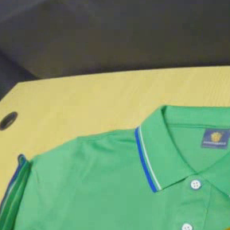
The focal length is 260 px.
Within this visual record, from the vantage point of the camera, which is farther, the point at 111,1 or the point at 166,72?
the point at 166,72

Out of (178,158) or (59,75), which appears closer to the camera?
(178,158)

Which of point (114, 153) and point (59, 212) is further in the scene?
point (114, 153)

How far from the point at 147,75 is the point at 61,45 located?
19.7 centimetres

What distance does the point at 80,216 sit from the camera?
24.6 cm

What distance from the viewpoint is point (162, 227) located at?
0.200 meters

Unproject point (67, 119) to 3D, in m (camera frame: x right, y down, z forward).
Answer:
(-0.078, 0.008, 0.405)

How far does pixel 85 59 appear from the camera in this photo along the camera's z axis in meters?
0.487

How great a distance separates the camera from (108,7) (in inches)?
14.59

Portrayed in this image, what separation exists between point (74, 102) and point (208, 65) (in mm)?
232

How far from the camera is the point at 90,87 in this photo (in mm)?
460

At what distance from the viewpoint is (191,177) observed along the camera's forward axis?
0.222m

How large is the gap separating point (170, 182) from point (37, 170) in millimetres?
191

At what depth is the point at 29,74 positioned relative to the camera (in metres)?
0.620

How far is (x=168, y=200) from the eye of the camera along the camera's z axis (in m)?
0.217

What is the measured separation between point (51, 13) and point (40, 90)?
187 millimetres

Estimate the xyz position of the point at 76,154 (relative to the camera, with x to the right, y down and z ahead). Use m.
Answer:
(-0.051, 0.054, 0.323)

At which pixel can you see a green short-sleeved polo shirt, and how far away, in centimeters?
(106, 216), 23.4 centimeters
